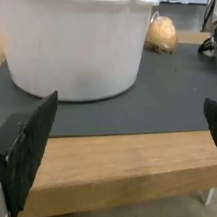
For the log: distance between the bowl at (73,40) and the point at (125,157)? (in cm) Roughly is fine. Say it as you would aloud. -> Ten centimetres.
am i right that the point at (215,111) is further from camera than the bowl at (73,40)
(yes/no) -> No.
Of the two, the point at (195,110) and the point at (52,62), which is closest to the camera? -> The point at (52,62).
